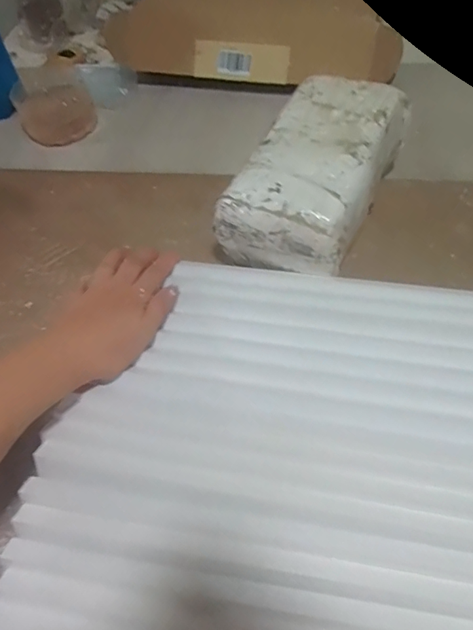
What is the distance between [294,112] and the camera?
47.0 cm

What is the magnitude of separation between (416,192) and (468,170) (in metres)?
0.094

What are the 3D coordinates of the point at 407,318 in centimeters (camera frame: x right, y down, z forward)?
(14.8, 0.3, 40.2)

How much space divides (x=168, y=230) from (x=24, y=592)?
0.369 m

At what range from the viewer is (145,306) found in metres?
0.403

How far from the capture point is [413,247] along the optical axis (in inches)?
19.51

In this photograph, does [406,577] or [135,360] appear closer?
[406,577]

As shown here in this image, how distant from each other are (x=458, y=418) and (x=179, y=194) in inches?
15.73

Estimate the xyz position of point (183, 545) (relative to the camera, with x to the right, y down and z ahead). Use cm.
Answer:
(-3.5, 15.0, 30.1)

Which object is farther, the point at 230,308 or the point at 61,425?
the point at 230,308

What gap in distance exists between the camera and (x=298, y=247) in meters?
0.411

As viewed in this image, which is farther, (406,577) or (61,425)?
(61,425)

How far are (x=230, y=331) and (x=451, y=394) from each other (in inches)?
7.37

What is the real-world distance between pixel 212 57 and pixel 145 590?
2.164 feet

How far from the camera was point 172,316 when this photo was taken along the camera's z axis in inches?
16.62

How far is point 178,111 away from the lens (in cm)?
70.5

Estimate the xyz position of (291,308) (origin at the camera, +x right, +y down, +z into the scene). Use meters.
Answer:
(0.050, -0.006, 0.423)

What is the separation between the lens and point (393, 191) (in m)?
0.537

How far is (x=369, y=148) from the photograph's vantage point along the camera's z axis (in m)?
0.429

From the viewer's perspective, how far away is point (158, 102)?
0.698 meters

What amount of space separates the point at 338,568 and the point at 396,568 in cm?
3.6

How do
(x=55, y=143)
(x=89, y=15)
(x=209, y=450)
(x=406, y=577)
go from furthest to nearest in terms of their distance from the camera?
1. (x=89, y=15)
2. (x=55, y=143)
3. (x=209, y=450)
4. (x=406, y=577)

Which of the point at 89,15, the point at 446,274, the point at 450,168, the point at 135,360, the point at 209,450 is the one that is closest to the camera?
the point at 209,450
